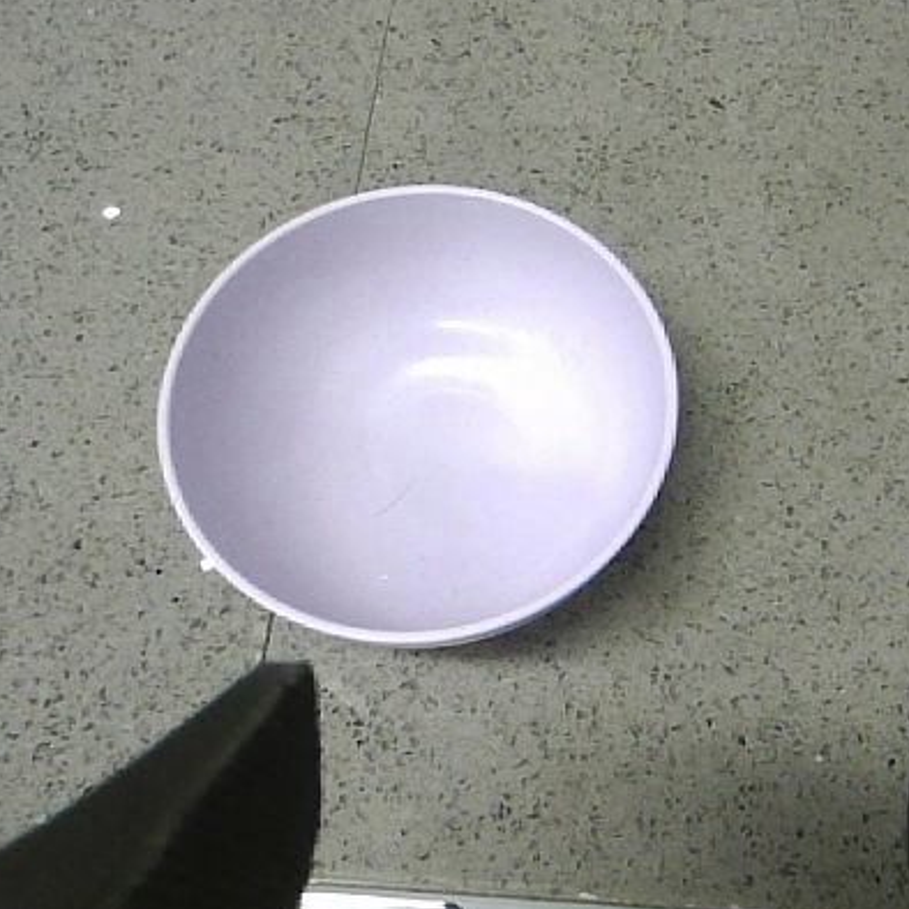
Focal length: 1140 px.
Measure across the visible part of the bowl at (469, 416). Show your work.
Actual size ≈ 13.3 cm
Edges: (160, 416), (674, 416)
Size in pixels = 674 − 160 = 514 px
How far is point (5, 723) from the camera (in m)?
0.322
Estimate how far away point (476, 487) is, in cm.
33.9
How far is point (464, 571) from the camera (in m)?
0.326
